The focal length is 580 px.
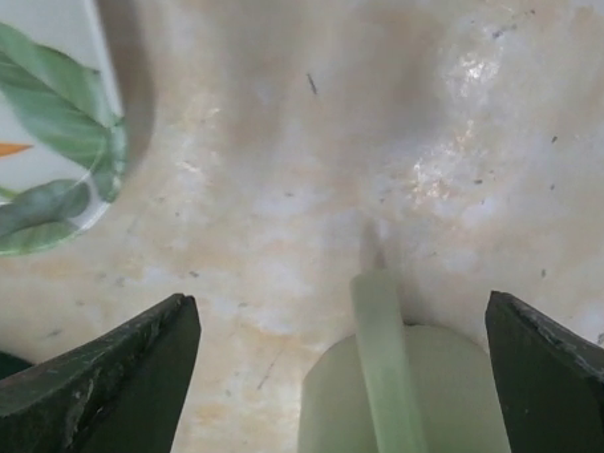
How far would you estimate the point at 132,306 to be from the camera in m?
0.228

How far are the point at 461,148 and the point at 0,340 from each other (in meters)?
0.194

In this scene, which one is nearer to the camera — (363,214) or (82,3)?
(82,3)

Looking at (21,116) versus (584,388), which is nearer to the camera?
(584,388)

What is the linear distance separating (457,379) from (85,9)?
0.168 meters

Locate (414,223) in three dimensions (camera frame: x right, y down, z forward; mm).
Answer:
(41, -1, 205)

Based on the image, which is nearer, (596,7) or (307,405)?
(596,7)

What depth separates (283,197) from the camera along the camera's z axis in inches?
7.97

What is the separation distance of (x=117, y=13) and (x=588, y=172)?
162mm

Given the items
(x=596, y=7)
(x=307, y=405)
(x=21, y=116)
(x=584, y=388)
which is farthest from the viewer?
(x=307, y=405)

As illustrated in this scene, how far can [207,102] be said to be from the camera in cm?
18.8

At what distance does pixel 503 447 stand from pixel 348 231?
8.8cm

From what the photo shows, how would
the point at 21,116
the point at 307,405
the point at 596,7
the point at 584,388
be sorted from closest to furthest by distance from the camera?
the point at 584,388, the point at 596,7, the point at 21,116, the point at 307,405

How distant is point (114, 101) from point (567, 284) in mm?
174

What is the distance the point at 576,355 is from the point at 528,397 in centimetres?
1.9

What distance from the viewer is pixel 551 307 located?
8.69 inches

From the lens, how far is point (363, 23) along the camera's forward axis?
0.567 ft

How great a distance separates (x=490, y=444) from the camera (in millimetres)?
177

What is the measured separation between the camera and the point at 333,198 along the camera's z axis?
0.662 feet

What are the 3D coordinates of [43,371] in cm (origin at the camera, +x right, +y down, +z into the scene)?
(-4.2, 2.4, 9.8)

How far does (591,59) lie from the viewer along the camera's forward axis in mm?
174

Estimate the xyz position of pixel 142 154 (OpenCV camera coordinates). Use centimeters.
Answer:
(-5.3, -2.4, 19.8)

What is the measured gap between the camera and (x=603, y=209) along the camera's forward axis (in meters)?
0.199
